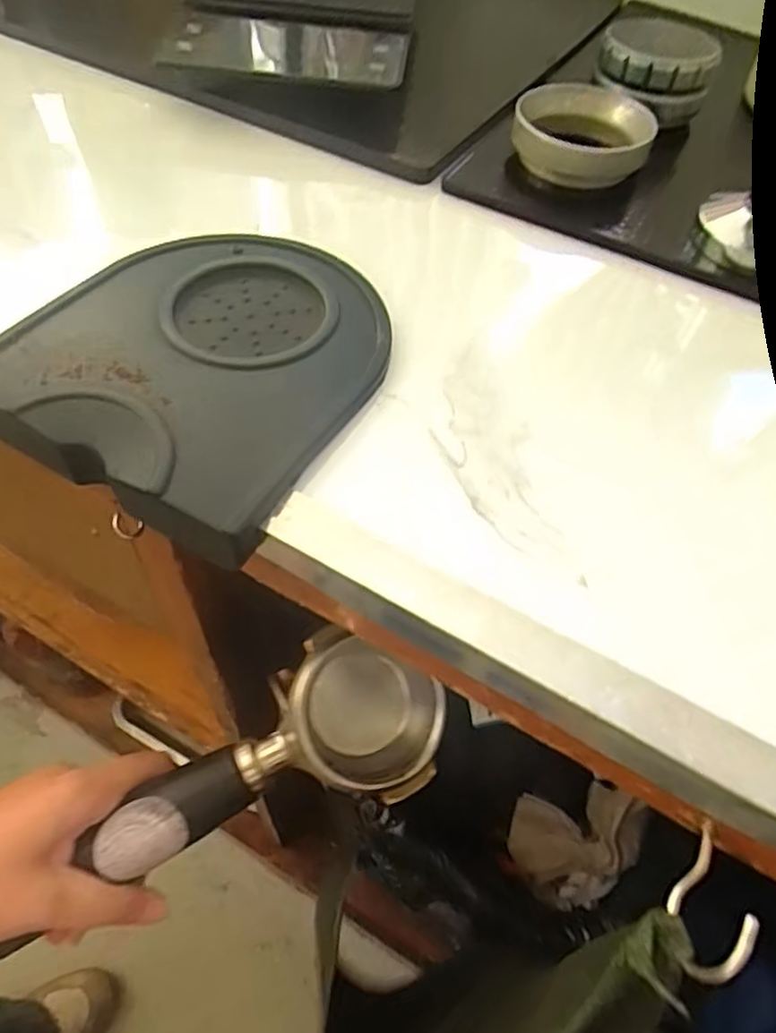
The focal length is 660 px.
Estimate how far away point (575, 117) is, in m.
0.318
